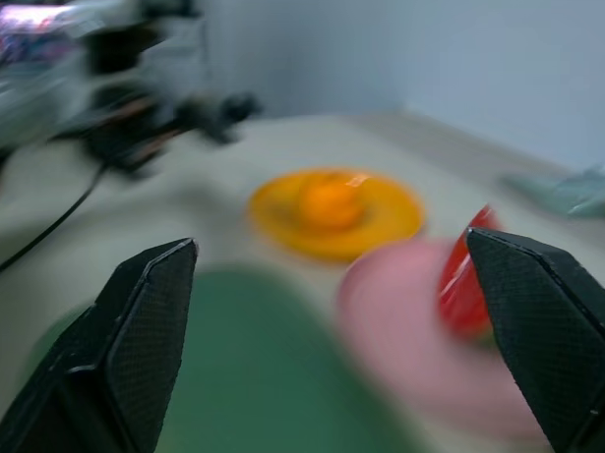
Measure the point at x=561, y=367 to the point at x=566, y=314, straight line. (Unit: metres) About 0.009 metres apart.
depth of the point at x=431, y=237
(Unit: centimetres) Somewhere near 42.2 centimetres.
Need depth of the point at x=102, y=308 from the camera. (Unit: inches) Depth: 2.5 inches.
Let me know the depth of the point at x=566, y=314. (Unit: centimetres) The camera is 6.7 centimetres from the point at x=566, y=314.
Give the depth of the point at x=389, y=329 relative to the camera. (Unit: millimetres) Estimated at 299 millimetres.
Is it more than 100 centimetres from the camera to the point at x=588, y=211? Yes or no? No
